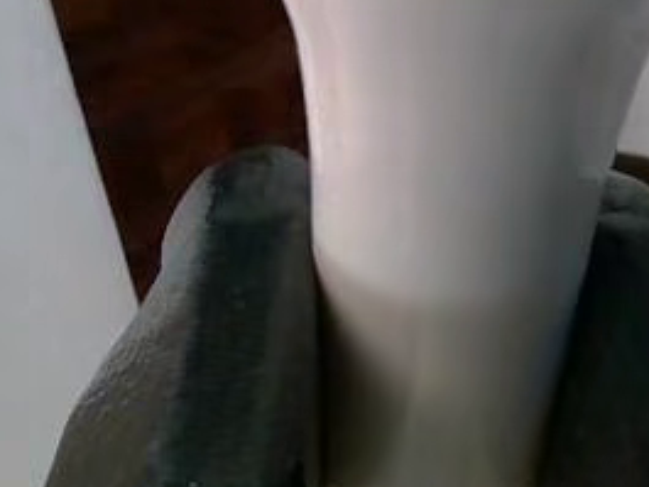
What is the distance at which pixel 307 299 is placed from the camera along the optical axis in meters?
0.07

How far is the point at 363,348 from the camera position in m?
0.07

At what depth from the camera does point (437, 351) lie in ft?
0.23

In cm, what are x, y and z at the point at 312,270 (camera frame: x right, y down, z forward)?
(-0.1, 0.2, 7.3)

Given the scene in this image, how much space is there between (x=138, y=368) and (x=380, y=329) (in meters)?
0.02

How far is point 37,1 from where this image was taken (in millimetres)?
644

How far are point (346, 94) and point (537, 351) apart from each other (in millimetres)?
25

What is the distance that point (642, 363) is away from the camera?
64 mm

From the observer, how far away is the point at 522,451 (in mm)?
81

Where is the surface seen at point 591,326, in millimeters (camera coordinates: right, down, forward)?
(18, 6, 70)

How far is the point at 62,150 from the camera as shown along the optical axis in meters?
0.69

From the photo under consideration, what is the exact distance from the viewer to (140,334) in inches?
2.72

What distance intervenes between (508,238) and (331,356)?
18 mm

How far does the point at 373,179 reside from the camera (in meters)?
0.07

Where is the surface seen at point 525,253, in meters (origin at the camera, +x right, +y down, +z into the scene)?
(0.013, 0.001, 0.067)

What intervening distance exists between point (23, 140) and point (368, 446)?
2.039ft
